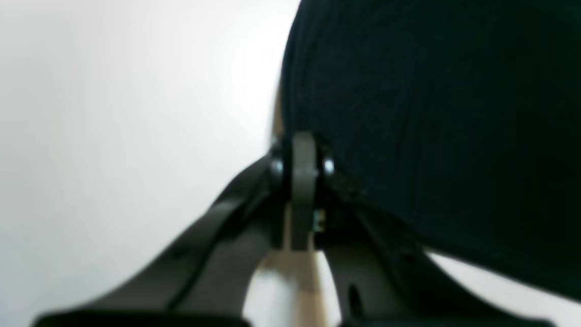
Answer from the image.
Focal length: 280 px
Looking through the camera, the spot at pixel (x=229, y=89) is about 13.0 cm away.
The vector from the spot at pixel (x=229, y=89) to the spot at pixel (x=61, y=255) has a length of 9.9 cm.
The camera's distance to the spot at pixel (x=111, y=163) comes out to 12.1 cm.
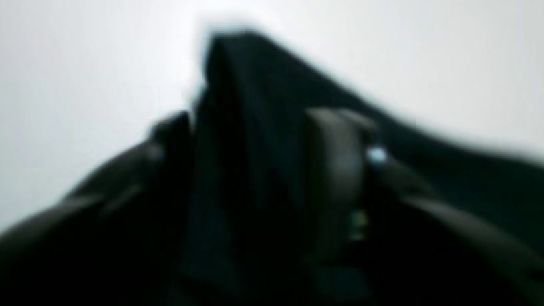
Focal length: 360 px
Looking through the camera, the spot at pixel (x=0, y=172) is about 13.2 cm away.
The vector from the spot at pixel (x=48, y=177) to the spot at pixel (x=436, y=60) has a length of 18.5 cm.
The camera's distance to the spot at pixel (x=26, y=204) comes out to 13.2 cm.
